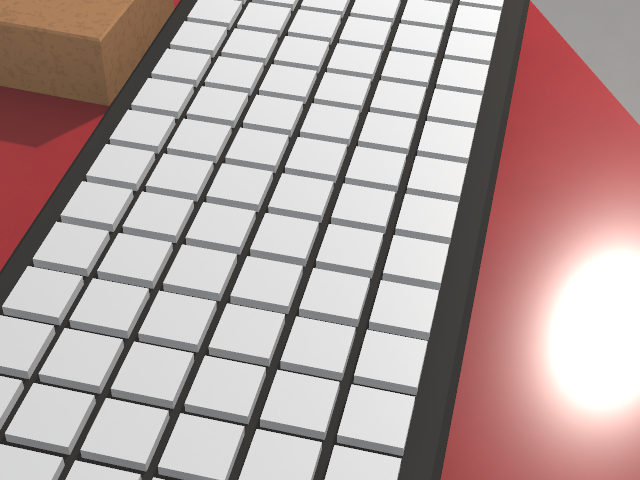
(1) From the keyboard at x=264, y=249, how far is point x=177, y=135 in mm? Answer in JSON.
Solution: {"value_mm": 60}
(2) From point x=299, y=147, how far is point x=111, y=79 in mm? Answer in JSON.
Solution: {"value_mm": 82}
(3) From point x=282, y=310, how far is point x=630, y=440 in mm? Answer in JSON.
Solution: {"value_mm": 97}
